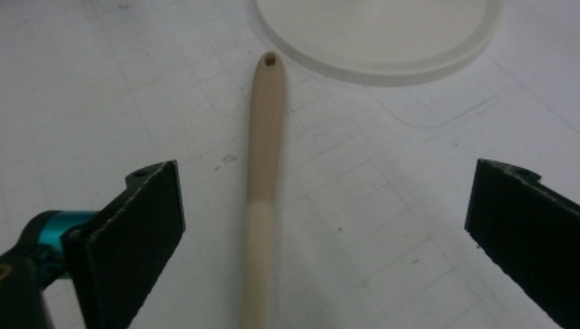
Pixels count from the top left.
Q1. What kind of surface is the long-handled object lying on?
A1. A white surface with faint grid lines

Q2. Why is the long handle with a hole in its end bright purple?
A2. The handle isn't purple; it is a tan or beige colour.

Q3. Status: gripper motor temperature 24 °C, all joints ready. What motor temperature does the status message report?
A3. The status message reports a motor temperature of 24 °C.

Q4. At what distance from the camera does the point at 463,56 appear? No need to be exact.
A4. about 9 inches

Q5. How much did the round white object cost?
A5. The photo can't show what the round white object cost.

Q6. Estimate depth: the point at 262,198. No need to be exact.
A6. about 7 inches

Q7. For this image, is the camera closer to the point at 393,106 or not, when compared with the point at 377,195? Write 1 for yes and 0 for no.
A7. 0

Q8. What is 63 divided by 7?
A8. Nine

